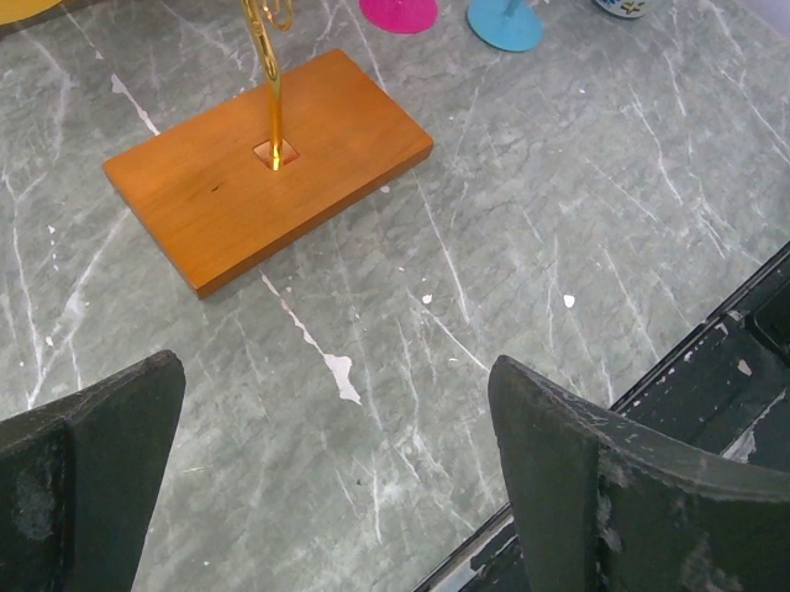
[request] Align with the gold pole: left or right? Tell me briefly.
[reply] I'd say left.
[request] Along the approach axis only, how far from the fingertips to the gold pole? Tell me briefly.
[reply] Roughly 23.2 centimeters ahead of the tips.
